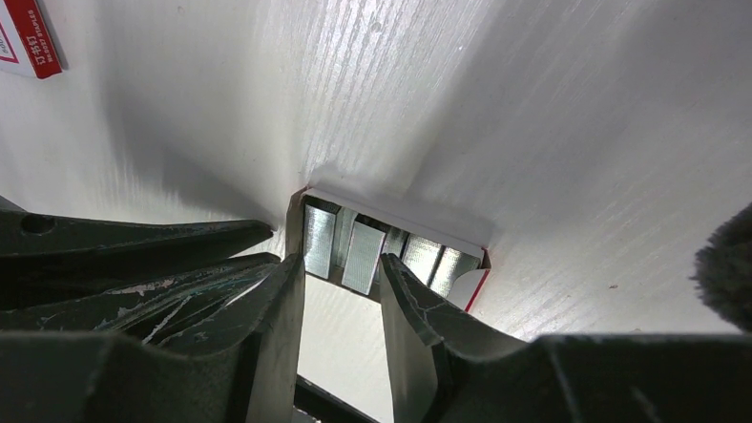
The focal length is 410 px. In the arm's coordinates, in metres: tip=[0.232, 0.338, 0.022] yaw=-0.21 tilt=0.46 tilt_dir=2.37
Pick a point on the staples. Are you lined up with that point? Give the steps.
Staples: at (362, 257)
Going straight down, the gripper lands at: (350, 245)
Gap right in the picture ≈ 0.004 m
Gap up in the picture ≈ -0.005 m
Picture right, in the arm's axes = (cos(yaw), sin(yaw)) = (cos(-0.21), sin(-0.21)) = (0.978, -0.208)
Picture up, in the arm's axes = (-sin(yaw), cos(yaw)) = (0.208, 0.978)
Move = gap right × picture right + gap up × picture up = 0.004 × (0.978, -0.208) + (-0.005) × (0.208, 0.978) = (0.003, -0.006) m
Goal = tip + move = (0.232, 0.338) + (0.003, -0.006) = (0.235, 0.332) m
Distance to move = √(0.003² + (-0.006)²) = 0.007 m
Lined up (within 0.02 m)? 0.007 < 0.02, so yes
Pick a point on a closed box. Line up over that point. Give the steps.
Closed box: at (5, 27)
Going straight down, the gripper lands at: (350, 245)
Gap right in the picture ≈ -0.134 m
Gap up in the picture ≈ 0.068 m
Picture right, in the arm's axes = (cos(yaw), sin(yaw)) = (cos(-0.21), sin(-0.21)) = (0.978, -0.208)
Picture up, in the arm's axes = (-sin(yaw), cos(yaw)) = (0.208, 0.978)
Move = gap right × picture right + gap up × picture up = -0.134 × (0.978, -0.208) + 0.068 × (0.208, 0.978) = (-0.117, 0.094) m
Goal = tip + move = (0.232, 0.338) + (-0.117, 0.094) = (0.115, 0.432) m
Distance to move = √((-0.117)² + 0.094²) = 0.150 m
Lined up before the move (within 0.02 m)? 0.150 ≥ 0.02, so no
